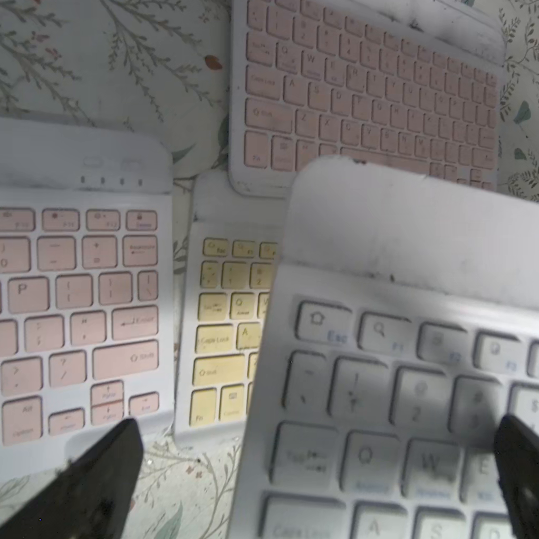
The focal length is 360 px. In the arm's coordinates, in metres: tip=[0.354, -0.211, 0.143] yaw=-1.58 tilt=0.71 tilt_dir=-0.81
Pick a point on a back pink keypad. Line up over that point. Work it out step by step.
Back pink keypad: pixel (357, 77)
Where the gripper would land: (315, 434)
Error right in the picture ≈ 0.103 m
Error up in the picture ≈ 0.152 m
Picture right, in the arm's axes = (cos(yaw), sin(yaw)) = (cos(-1.58), sin(-1.58)) = (-0.009, -1.000)
Picture up, in the arm's axes = (-sin(yaw), cos(yaw)) = (1.000, -0.009)
Move = error right × picture right + error up × picture up = 0.103 × (-0.009, -1.000) + 0.152 × (1.000, -0.009) = (0.151, -0.104) m
New position = tip + move = (0.354, -0.211) + (0.151, -0.104) = (0.505, -0.315) m
Distance to move = √(0.151² + (-0.104)²) = 0.183 m
Lined up already (within 0.02 m)? 0.183 ≥ 0.02, so no
